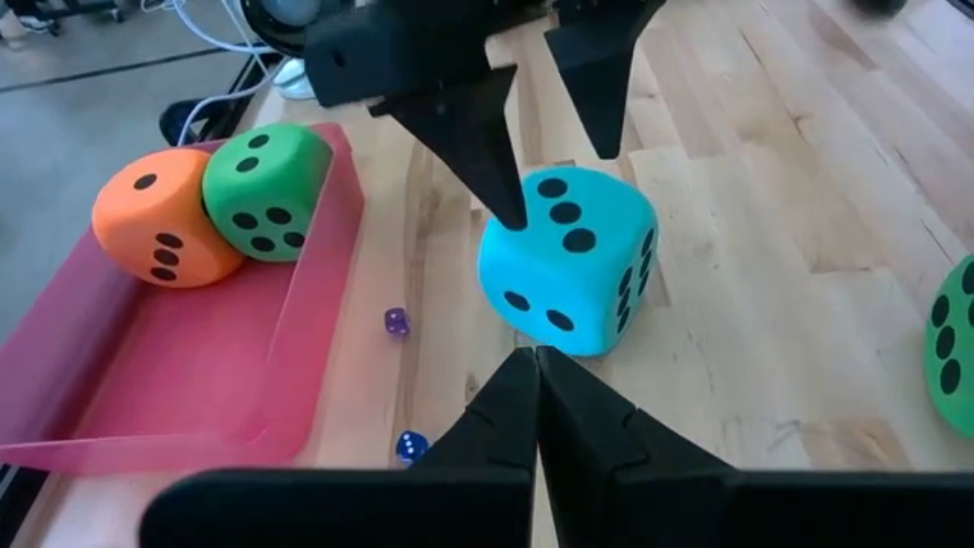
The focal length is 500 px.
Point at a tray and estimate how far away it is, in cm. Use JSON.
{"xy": [160, 379], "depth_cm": 34.2}
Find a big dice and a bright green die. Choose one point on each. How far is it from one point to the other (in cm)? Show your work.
Big dice: pixel (563, 268), depth ≈ 24.0 cm
Bright green die: pixel (268, 165), depth ≈ 33.9 cm
Offset in the image plane ≈ 20.3 cm
Depth offset = 33.9 − 24.0 = 9.9 cm
Distance = √(offset in the image plane² + depth offset²) = √(20.3² + 9.9²) = 22.6 cm
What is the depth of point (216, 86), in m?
2.576
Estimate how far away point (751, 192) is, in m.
0.351
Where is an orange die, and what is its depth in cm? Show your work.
Position in the image: (157, 235)
Opposite edges: (140, 159), (182, 286)
Apparent size = √((182 − 140)² + (286 − 159)²) = 134 px
Physical size ≈ 10.0 cm
Distance from the camera = focal length × physical size / apparent size = 500 × 10.0 / 134 = 37.3 cm
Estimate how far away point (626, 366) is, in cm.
28.7
